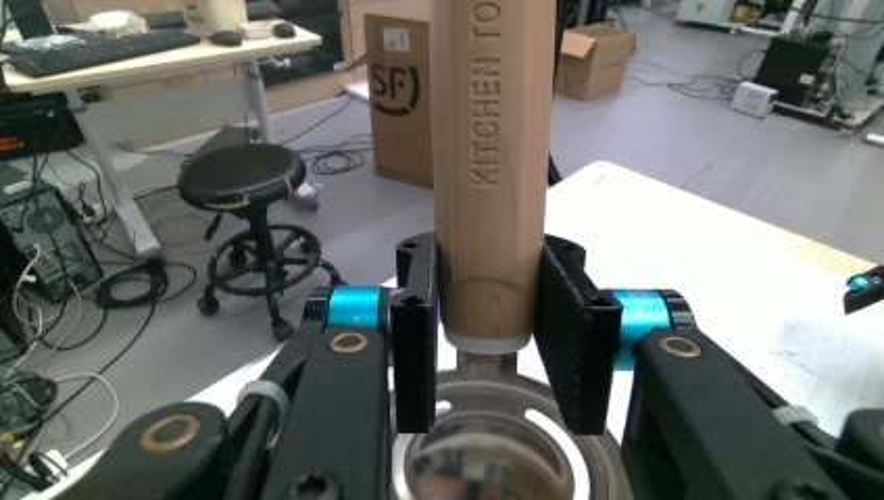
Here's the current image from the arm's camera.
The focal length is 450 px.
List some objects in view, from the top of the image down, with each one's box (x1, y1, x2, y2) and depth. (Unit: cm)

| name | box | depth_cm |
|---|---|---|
| cardboard box | [365, 15, 432, 188] | 170.3 |
| cardboard box | [555, 23, 638, 100] | 283.6 |
| black computer mouse | [273, 23, 296, 38] | 145.3 |
| white desk | [4, 27, 321, 258] | 156.3 |
| black keyboard | [8, 29, 200, 77] | 118.3 |
| black computer mouse | [208, 31, 242, 46] | 136.4 |
| computer tower | [753, 35, 830, 108] | 277.4 |
| white power adapter box | [730, 81, 778, 119] | 286.8 |
| computer tower | [0, 90, 83, 160] | 199.4 |
| black round stool | [177, 144, 342, 340] | 111.5 |
| white desk | [194, 162, 884, 440] | 53.8 |
| computer tower | [0, 162, 102, 302] | 124.1 |
| computer tower | [0, 283, 27, 362] | 118.9 |

